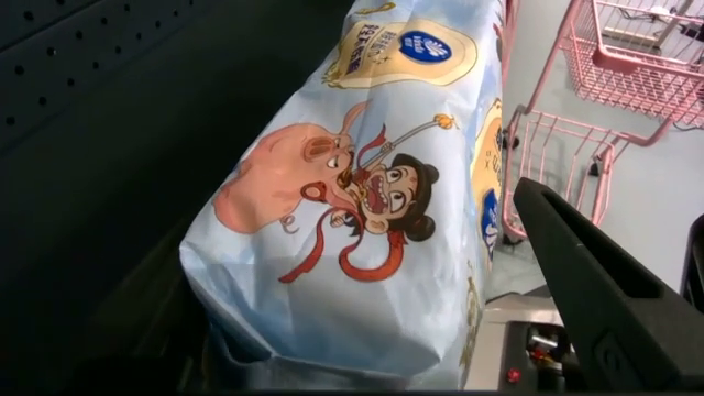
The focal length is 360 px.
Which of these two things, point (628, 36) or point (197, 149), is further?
point (628, 36)

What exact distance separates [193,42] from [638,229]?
173.2 cm

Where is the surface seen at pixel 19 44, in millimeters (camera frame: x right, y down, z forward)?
(-224, -108, 245)

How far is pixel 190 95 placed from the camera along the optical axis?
11.83 inches

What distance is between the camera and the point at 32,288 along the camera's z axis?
0.646ft

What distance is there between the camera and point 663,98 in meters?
0.870

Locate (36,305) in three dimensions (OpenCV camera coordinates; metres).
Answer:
(-0.166, 0.053, 0.191)

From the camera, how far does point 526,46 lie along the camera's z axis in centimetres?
220.5

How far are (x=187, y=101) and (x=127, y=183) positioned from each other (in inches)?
3.49

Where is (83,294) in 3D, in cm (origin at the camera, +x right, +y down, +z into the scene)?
(-14.6, 4.8, 19.6)

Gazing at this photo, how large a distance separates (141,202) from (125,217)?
0.013 metres

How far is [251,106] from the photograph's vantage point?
0.300 meters

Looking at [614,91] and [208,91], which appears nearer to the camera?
[208,91]

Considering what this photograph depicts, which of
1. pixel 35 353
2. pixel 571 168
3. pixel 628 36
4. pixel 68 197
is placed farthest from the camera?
pixel 628 36

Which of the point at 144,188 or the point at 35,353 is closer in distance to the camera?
the point at 35,353

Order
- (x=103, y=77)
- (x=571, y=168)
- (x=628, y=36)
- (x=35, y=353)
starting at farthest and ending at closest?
(x=628, y=36)
(x=571, y=168)
(x=103, y=77)
(x=35, y=353)

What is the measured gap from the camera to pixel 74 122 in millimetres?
269

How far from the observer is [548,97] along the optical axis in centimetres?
189.7

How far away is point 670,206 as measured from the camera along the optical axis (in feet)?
5.077

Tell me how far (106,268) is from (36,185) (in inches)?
3.45

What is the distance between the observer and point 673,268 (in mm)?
1352

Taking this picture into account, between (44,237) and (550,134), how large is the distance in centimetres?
191.2
